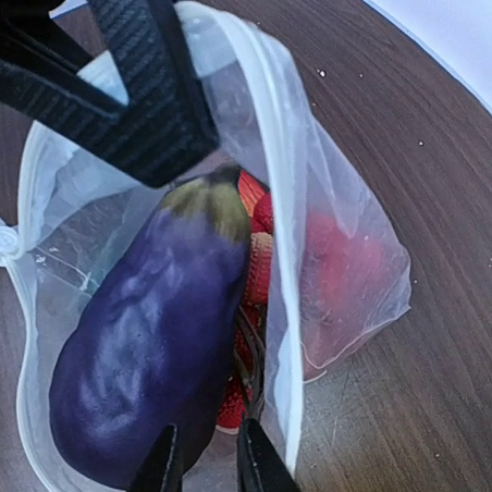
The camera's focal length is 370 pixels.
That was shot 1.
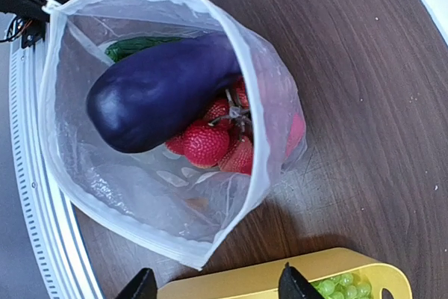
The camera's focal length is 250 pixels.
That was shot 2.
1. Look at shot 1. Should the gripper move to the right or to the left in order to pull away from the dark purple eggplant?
right
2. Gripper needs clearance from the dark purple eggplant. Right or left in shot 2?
right
